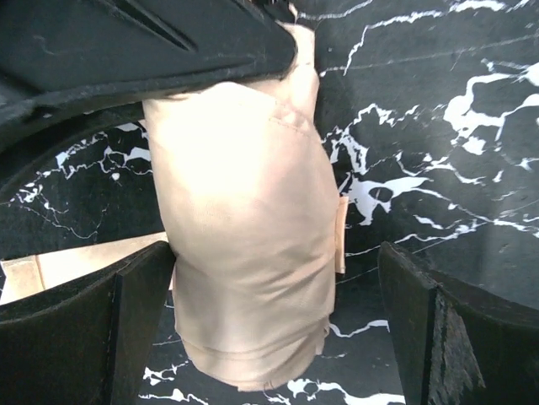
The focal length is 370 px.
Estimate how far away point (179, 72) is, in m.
0.109
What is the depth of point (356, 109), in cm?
15.7
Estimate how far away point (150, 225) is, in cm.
19.1
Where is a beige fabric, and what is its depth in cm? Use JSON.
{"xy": [251, 204], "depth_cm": 11.6}
